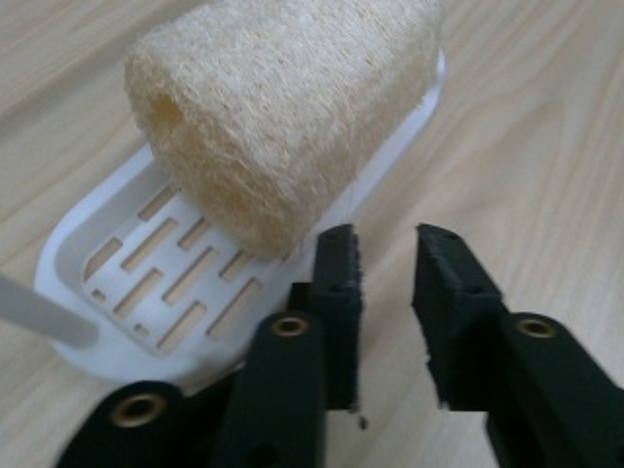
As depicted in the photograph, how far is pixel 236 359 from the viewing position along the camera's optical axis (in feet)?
0.401

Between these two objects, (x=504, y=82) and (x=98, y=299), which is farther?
(x=504, y=82)

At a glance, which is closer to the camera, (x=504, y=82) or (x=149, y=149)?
(x=149, y=149)

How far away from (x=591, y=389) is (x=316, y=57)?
0.281ft

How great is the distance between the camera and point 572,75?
0.592 ft

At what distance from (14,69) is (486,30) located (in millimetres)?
205

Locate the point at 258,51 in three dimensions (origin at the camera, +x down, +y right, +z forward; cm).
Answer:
(-4.2, -1.2, 9.8)

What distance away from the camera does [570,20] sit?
0.644 ft

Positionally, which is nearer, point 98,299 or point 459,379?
point 459,379

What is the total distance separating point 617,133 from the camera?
16.5 centimetres

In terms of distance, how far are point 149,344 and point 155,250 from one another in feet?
0.099

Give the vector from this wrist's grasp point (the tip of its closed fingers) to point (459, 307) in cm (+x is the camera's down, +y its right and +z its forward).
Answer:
(0.5, 0.6, -4.0)

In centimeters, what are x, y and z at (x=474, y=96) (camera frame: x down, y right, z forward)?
(-5.9, 7.0, 17.5)

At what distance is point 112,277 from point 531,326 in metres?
0.121

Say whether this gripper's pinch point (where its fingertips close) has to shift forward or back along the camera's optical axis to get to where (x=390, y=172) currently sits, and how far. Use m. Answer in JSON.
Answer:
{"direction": "forward", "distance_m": 0.045}

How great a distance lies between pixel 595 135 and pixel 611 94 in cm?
2.7

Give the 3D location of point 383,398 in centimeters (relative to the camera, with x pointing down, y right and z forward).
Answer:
(4.8, 2.1, 12.3)

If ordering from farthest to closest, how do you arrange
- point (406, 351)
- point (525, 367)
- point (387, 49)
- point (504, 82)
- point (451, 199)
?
point (504, 82) → point (451, 199) → point (406, 351) → point (387, 49) → point (525, 367)

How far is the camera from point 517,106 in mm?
172

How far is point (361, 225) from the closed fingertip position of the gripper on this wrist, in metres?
0.037

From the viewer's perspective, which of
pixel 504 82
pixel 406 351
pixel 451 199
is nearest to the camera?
pixel 406 351

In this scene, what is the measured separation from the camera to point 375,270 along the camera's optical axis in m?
0.140

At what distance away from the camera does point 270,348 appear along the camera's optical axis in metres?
0.066

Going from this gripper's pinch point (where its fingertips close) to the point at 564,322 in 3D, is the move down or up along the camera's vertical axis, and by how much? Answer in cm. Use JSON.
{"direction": "down", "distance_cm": 2.2}

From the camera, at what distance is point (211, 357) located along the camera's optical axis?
0.116 meters

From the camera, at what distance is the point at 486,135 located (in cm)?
16.5

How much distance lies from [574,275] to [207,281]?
123 millimetres
